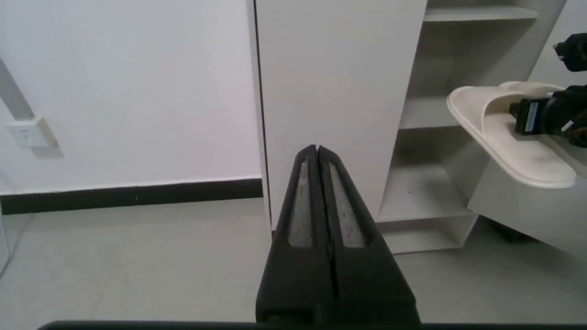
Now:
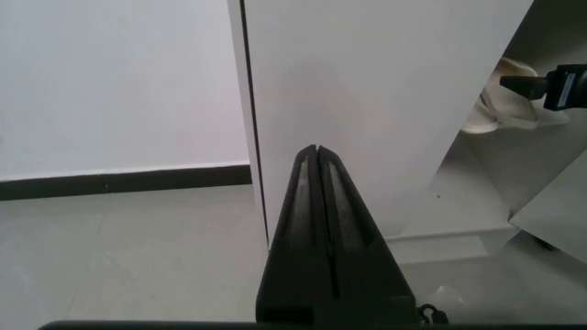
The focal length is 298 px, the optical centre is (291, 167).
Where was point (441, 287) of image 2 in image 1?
[416, 273]
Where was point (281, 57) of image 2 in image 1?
[283, 70]
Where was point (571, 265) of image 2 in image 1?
[523, 255]
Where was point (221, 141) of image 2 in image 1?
[233, 158]
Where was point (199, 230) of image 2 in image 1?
[212, 232]
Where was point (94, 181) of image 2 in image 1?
[127, 193]
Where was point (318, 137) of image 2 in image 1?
[306, 124]
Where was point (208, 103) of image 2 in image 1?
[226, 126]
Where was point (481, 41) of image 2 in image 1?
[395, 62]
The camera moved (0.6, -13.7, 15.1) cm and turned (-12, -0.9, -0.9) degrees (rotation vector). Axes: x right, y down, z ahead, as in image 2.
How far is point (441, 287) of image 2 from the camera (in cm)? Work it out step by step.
Match in image 1: (416, 273)
Lens distortion: small
With the camera's turn undone = (416, 273) rotated by (12, 0.9, 0.9) degrees = (414, 209)
Shift in y = 209 - 287 = -78 px
Pixels from centre = 209 - 167 = 42 px
Depth = (focal length * move down - pixels from centre * move ahead) / shift = (298 * (-13.7) - 42 * 15.1) / (-78) = (-4082.6 - 634.2) / (-78) = -4716.8 / (-78) = 60.5 cm
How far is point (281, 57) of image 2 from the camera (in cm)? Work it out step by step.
Match in image 1: (283, 70)
Lens distortion: small
With the camera's turn undone = (283, 70) rotated by (12, 0.9, 0.9) degrees = (289, -5)
Shift in y = -5 - 57 = -62 px
Pixels from centre = -5 - 167 = -172 px
Depth = (focal length * move down - pixels from centre * move ahead) / shift = (298 * (-13.7) - (-172) * 15.1) / (-62) = (-4082.6 - (-2597.2)) / (-62) = -1485.4 / (-62) = 24.0 cm
